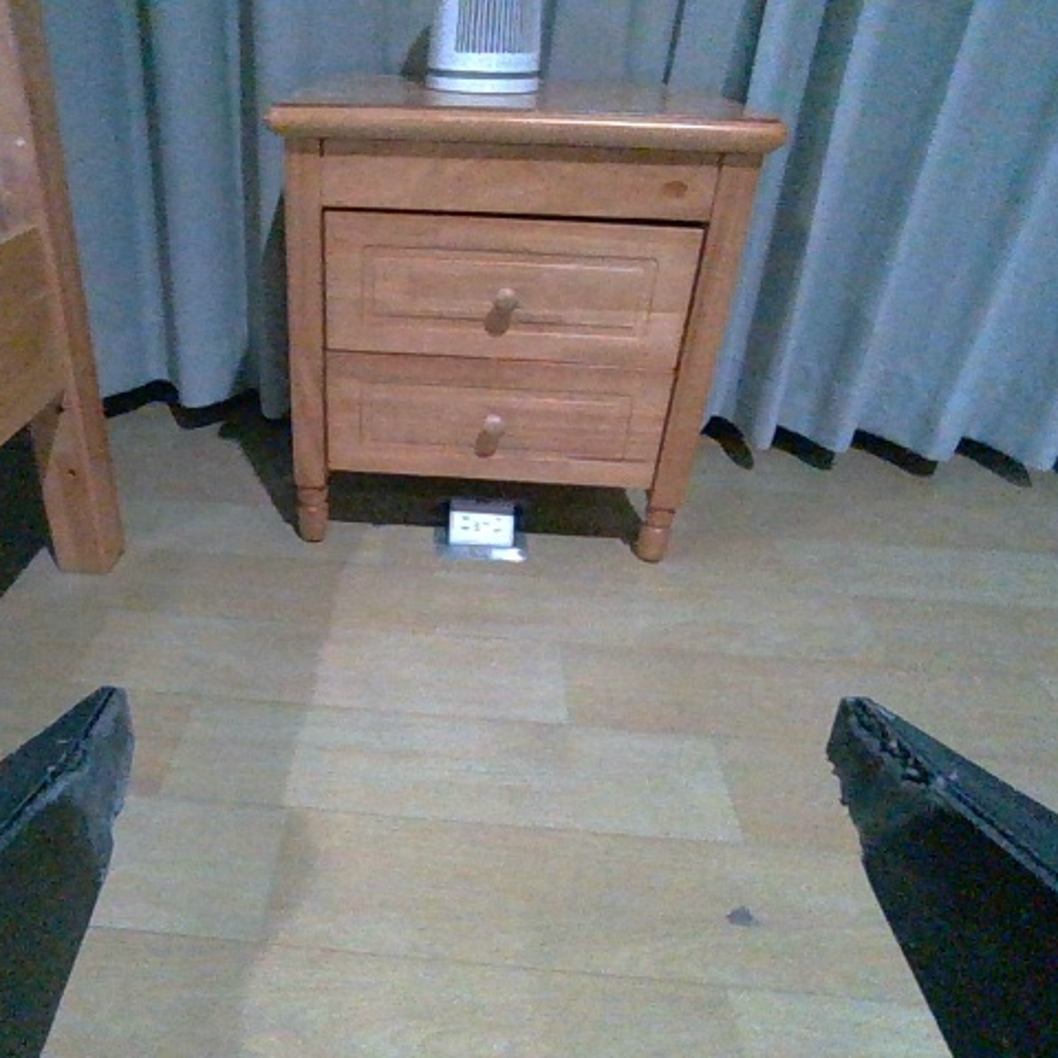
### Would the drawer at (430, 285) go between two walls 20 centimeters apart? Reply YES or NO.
YES

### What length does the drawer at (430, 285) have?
36 centimeters, roughly.

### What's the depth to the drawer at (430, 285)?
About 90 centimeters from the camera.

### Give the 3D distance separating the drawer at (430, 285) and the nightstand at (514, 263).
My estimate is 9 centimeters.

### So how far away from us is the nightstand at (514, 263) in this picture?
88 centimeters or so.

